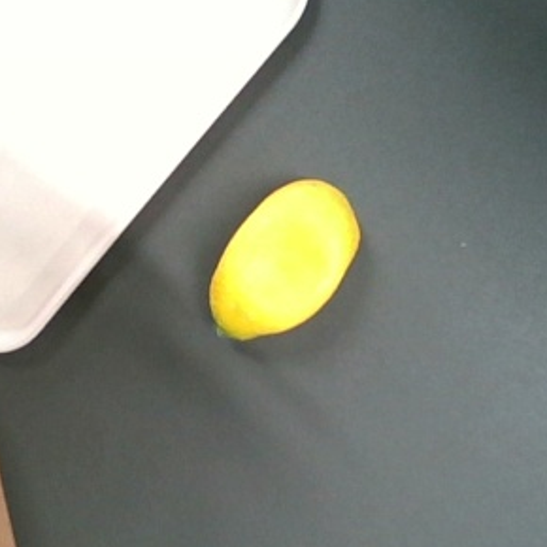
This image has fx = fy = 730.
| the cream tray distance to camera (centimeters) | 37.9 |
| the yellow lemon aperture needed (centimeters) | 5.4 |
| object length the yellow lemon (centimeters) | 8.7 |
